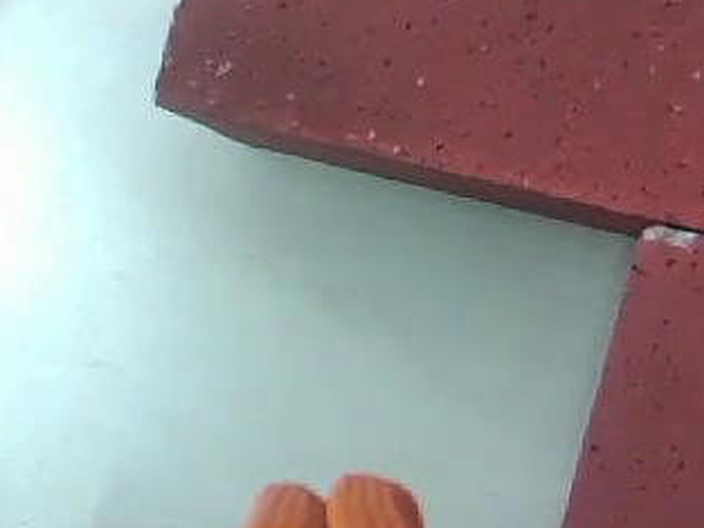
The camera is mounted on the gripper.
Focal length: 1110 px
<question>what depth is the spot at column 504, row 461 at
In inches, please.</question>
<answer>11.1 in</answer>
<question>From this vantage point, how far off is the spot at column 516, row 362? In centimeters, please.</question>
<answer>28.5 cm</answer>
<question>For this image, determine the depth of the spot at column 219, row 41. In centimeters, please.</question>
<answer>27.5 cm</answer>
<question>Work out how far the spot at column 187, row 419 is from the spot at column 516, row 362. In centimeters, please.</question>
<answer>9.7 cm</answer>
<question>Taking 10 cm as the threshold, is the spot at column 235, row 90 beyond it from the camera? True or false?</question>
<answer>true</answer>
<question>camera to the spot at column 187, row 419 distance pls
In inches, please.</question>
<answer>12.5 in</answer>
